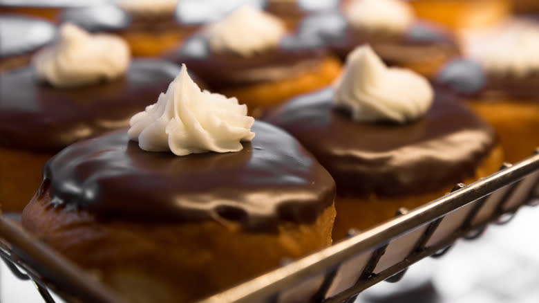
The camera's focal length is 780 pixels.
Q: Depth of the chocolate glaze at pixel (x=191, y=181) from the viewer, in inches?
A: 8.1
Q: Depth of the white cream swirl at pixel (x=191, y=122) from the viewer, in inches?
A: 8.7
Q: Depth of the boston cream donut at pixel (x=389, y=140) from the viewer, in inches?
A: 10.4
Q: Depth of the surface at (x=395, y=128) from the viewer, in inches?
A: 10.7
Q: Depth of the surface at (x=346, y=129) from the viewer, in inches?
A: 10.6
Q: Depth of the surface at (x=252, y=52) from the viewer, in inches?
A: 14.2
